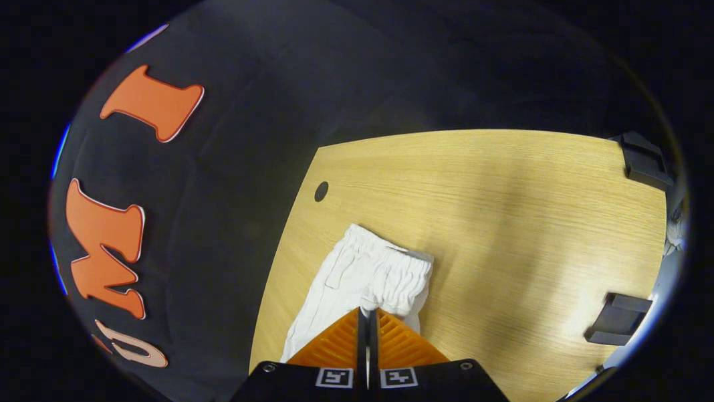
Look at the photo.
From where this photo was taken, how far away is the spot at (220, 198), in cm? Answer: Depth: 47.6 centimetres.
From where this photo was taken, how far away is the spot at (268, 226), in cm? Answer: Depth: 56.6 centimetres.
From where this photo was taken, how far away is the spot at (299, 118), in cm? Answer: Depth: 57.2 centimetres.
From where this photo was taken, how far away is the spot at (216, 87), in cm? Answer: Depth: 37.2 centimetres.
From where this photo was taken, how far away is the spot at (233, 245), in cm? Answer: Depth: 50.9 centimetres.
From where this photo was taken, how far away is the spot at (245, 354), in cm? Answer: Depth: 48.3 centimetres.
